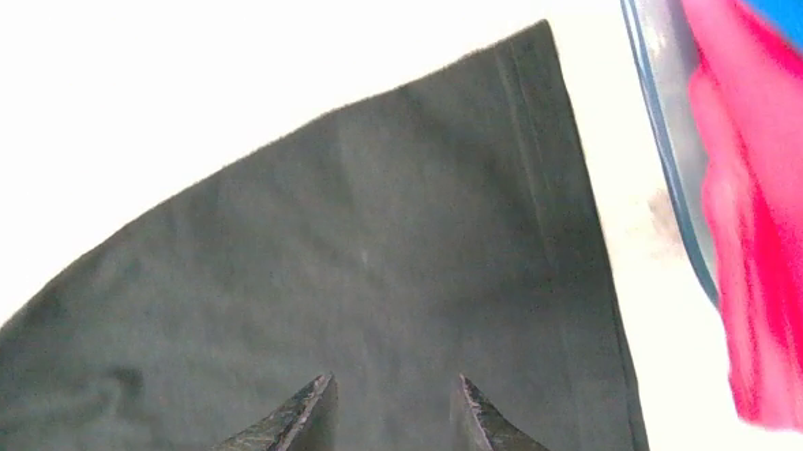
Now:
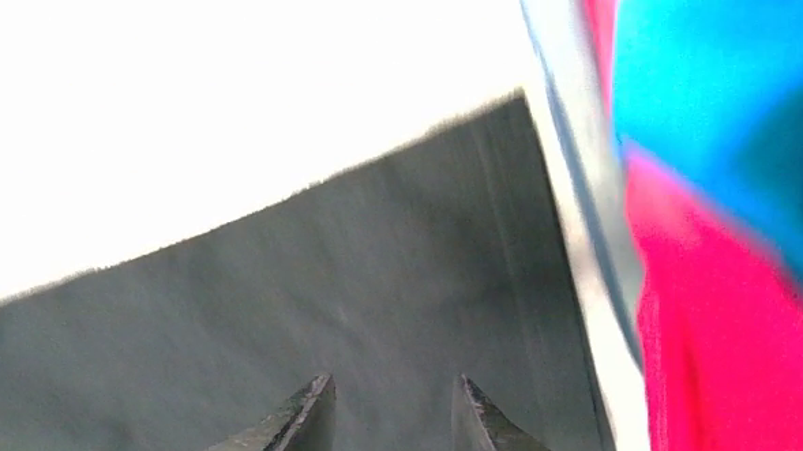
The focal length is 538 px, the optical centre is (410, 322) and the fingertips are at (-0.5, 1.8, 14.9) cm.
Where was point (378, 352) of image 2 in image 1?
[400, 293]
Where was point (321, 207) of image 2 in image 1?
[340, 138]
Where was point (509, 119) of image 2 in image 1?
[534, 50]
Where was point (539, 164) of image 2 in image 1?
[565, 101]
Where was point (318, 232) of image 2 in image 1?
[338, 164]
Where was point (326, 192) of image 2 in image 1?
[347, 120]
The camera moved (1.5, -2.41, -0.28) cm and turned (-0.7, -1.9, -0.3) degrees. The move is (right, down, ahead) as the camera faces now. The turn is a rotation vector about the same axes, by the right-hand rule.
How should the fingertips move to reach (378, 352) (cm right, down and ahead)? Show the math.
Match in image 1: (400, 293)
Lens distortion: small
With the camera's turn undone = (400, 293) rotated by (0.7, 1.9, 0.3) degrees = (418, 286)
Disparity in y = 286 − 352 = -66 px
Pixels from centre = 286 − 322 = -36 px
Depth = (focal length × move down − pixels from centre × move ahead) / disparity = (538 × (-2.41) − (-36) × (-0.28)) / (-66) = (-1296.58 − 10.08) / (-66) = -1306.66 / (-66) = 19.8 cm
Right of the camera = (x − centre x) × depth / focal length = (378 − 410) × 19.8 / 538 = -1.2 cm
Down from the camera = (y − centre y) × depth / focal length = (352 − 322) × 19.8 / 538 = 1.1 cm
From the fingertips = (right, down, depth) − fingertips = (-1.2, 1.1, 19.8) − (-0.5, 1.8, 14.9) = (-0.7, -0.7, 4.9) cm
Would the fingertips close on that exact spot? no
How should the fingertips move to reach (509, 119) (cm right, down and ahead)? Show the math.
Match in image 1: (534, 50)
Lens distortion: small
With the camera's turn undone = (534, 50) rotated by (0.7, 1.9, 0.3) degrees = (555, 40)
Disparity in y = 40 − 119 = -79 px
Pixels from centre = 40 − 322 = -282 px
Depth = (focal length × move down − pixels from centre × move ahead) / disparity = (538 × (-2.41) − (-282) × (-0.28)) / (-79) = (-1296.58 − 78.96) / (-79) = -1375.54 / (-79) = 17.4 cm
Right of the camera = (x − centre x) × depth / focal length = (509 − 410) × 17.4 / 538 = 3.2 cm
Down from the camera = (y − centre y) × depth / focal length = (119 − 322) × 17.4 / 538 = -6.6 cm
From the fingertips = (right, down, depth) − fingertips = (3.2, -6.6, 17.4) − (-0.5, 1.8, 14.9) = (3.7, -8.4, 2.5) cm
Would the fingertips close on that exact spot? no
